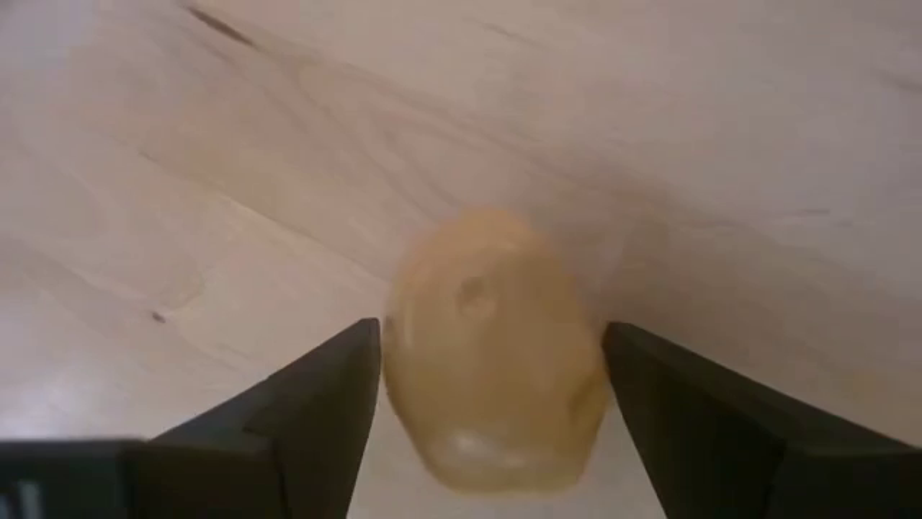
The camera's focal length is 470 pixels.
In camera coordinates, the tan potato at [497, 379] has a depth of 0.097 m.
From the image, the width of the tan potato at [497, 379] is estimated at 0.047 m.
